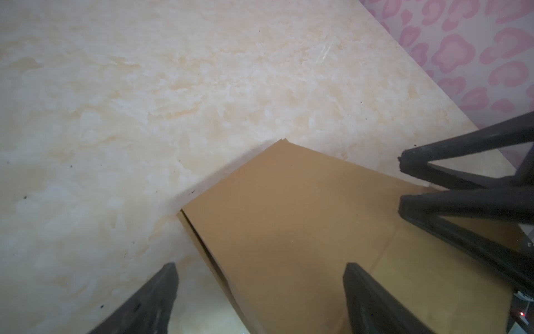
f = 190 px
> Would the gripper still be short of the cardboard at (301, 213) after advancing 11 cm in the direction it points? (Y/N)
N
> How far do I need to slide sideways to line up with the cardboard? No need to be exact.
4 cm to the right
